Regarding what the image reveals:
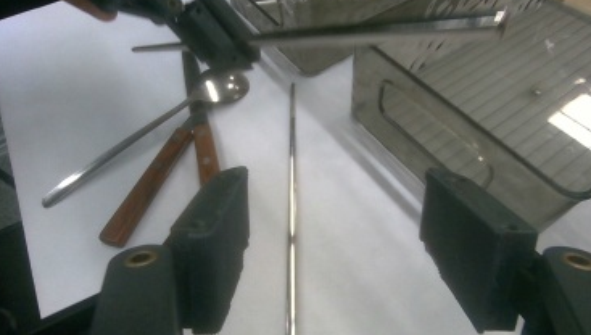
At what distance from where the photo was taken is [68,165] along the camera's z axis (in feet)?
0.889

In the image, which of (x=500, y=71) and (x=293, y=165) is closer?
(x=293, y=165)

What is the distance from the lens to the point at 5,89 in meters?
0.326

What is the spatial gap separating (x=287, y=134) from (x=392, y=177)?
8.6 centimetres

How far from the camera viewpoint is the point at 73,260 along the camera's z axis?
0.226m

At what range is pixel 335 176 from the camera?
24.6cm

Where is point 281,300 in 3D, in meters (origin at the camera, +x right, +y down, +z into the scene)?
(-0.008, 0.077, 0.202)

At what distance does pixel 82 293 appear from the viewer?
0.700 ft

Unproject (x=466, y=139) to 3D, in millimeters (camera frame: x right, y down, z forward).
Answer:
(87, -14, 175)

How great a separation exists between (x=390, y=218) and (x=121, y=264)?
0.186 meters

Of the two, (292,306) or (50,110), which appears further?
(50,110)

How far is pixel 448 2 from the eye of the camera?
0.253m

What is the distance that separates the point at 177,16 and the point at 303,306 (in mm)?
165

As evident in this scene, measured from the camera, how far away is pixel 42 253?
0.231 meters

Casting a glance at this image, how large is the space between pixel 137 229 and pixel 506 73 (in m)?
0.310

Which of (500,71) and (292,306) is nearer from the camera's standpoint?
(292,306)

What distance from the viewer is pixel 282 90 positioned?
29.8 cm
